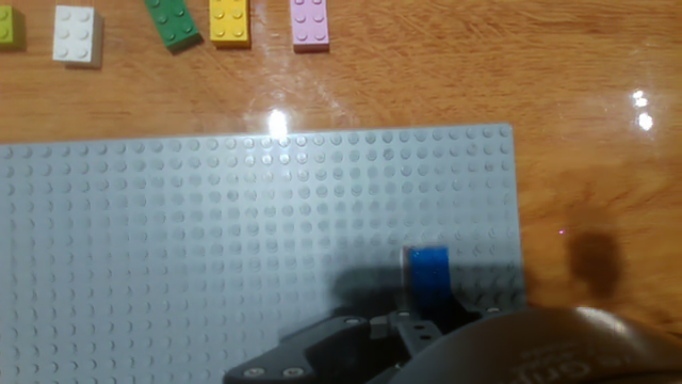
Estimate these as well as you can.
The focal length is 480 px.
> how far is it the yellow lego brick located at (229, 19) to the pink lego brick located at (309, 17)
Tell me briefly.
Just about 3.5 centimetres.
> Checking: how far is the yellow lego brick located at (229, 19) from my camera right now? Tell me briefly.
I'd estimate 21.3 centimetres.
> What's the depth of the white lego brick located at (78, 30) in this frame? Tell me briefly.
About 20.8 centimetres from the camera.
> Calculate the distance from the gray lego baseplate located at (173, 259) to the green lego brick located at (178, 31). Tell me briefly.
Roughly 10.0 centimetres.
